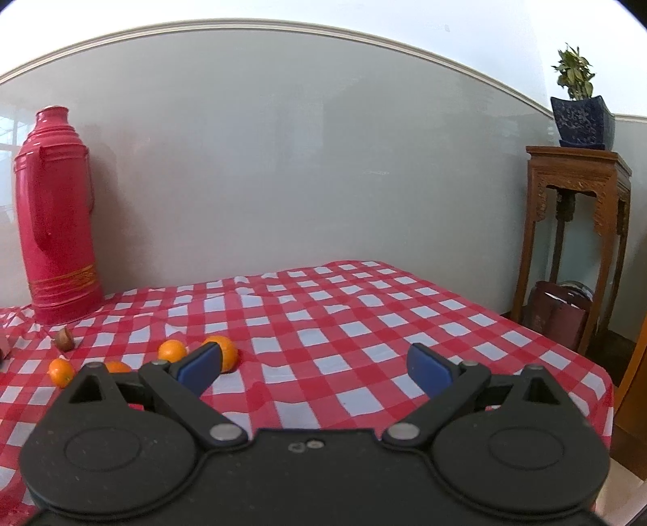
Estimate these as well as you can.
the point at 86,304 distance from viewpoint ... 16 inches.
shallower of the point at 516,306 and the point at 319,211 ... The point at 319,211.
depth of the point at 91,96 ... 16 inches.
the point at 334,159 range from camera ... 24 inches.
the point at 88,334 compared to the point at 322,65, nearer ... The point at 88,334.
